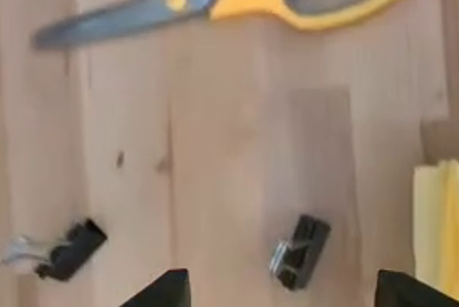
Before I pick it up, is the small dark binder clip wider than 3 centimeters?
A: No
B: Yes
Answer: A: No
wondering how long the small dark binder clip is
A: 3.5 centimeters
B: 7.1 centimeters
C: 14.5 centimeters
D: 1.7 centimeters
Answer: A: 3.5 centimeters
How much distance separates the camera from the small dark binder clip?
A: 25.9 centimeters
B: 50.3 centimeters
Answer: A: 25.9 centimeters
